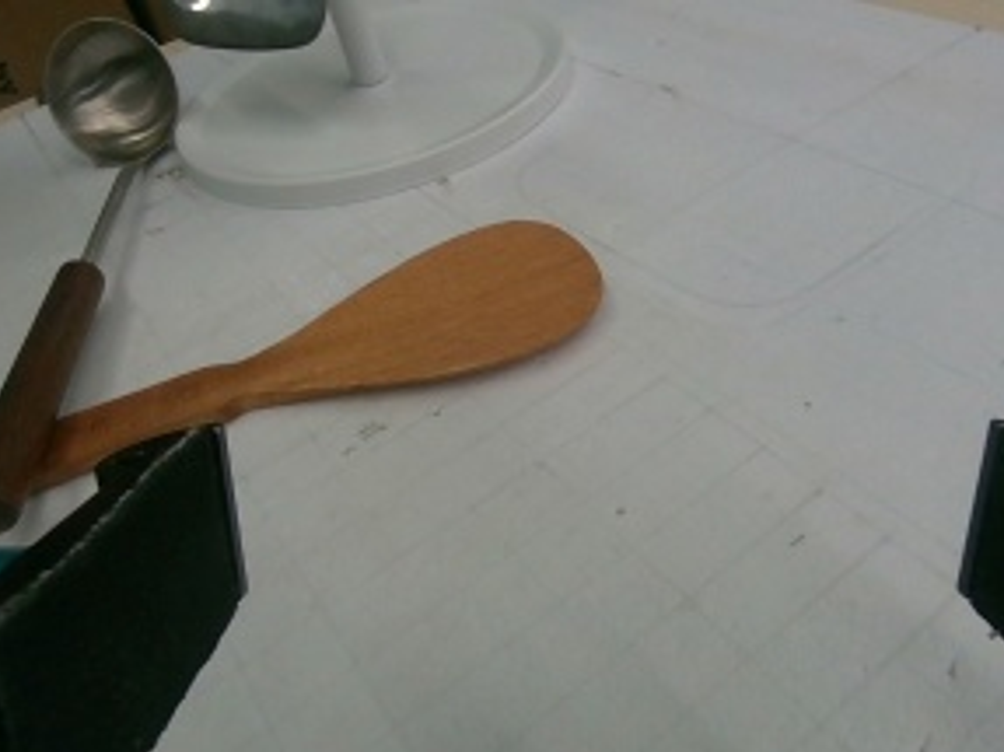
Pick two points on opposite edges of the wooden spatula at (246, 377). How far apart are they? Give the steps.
Physical size ≈ 18.8 cm
Edge pixels: (51, 443), (592, 263)
Size in the image = √((592 − 51)² + (443 − 263)²) = 570 px
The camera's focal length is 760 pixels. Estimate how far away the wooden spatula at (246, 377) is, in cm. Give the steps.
Depth = focal length × physical size ÷ size in the image = 760 × 18.8 ÷ 570 = 25.1 cm
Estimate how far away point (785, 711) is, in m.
0.16
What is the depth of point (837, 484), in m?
0.20
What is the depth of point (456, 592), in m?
0.19
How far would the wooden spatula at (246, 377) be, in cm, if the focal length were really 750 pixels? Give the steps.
Depth = focal length × physical size ÷ size in the image = 750 × 18.8 ÷ 570 = 24.7 cm
